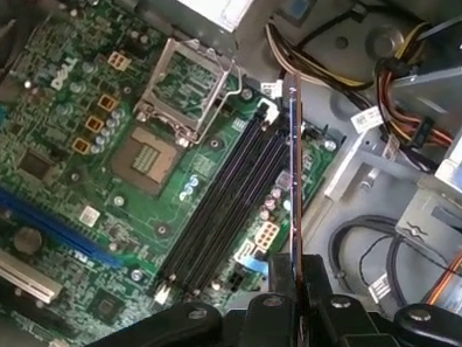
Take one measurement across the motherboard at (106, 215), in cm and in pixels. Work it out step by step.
True span ≈ 24.8 cm
Edges: (38, 337), (202, 47)
Span in the image = √((202 − 38)² + (337 − 47)²) = 333 px
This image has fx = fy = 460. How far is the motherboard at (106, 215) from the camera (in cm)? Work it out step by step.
Depth = focal length × true span ÷ span in the image = 460 × 24.8 ÷ 333 = 34.3 cm
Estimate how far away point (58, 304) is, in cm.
34.0
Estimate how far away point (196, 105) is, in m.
0.339
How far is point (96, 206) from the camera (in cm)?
34.1
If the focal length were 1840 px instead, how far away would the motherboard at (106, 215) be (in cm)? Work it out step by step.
Depth = focal length × true span ÷ span in the image = 1840 × 24.8 ÷ 333 = 137.0 cm
